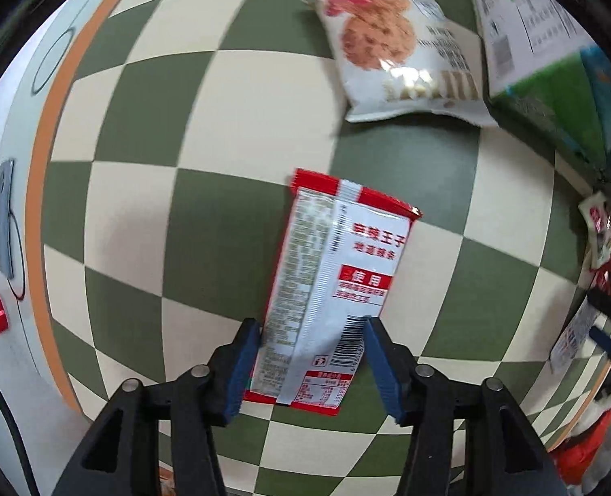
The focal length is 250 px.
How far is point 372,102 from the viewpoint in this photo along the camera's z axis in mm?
100

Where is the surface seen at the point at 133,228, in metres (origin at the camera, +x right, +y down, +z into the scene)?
(-0.101, -0.012, 0.120)

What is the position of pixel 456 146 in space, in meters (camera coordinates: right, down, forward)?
(0.079, -0.054, 0.106)

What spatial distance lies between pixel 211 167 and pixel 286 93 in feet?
0.171

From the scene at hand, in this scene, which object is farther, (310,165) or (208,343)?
(208,343)

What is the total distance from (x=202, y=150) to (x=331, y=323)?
0.360ft

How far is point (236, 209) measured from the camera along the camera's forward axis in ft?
0.385

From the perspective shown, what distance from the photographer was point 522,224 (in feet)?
0.359

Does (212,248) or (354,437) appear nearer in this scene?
(212,248)

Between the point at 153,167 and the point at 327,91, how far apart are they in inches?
3.89

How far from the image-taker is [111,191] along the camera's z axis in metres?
0.115

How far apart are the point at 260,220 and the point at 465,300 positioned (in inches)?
4.82

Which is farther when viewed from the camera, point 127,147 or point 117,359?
point 117,359

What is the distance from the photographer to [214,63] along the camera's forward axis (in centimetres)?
10.1

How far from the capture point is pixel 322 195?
111 millimetres

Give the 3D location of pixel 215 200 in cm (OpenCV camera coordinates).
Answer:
(-4.5, -2.4, 11.6)

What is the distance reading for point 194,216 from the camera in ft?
0.388

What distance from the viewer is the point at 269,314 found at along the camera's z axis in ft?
0.403

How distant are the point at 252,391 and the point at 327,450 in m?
0.088

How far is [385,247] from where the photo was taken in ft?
0.379

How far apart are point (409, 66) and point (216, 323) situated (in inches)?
6.85
